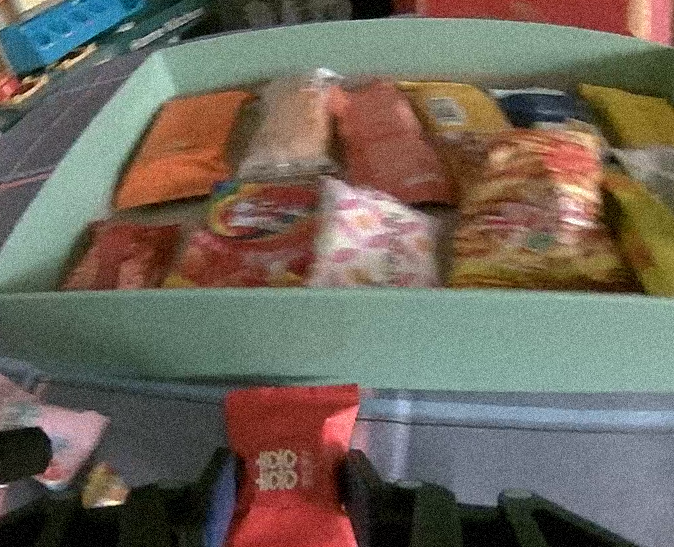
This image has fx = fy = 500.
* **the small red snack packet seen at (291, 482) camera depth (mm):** 119
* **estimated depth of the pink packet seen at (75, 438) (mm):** 177
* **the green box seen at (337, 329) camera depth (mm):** 161
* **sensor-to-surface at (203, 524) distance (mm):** 83
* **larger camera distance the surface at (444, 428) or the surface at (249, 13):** surface at (249, 13)
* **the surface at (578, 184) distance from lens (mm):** 187
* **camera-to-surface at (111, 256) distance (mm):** 224
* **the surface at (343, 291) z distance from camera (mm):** 149
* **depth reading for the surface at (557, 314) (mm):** 143
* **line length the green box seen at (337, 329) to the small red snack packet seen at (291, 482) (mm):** 56
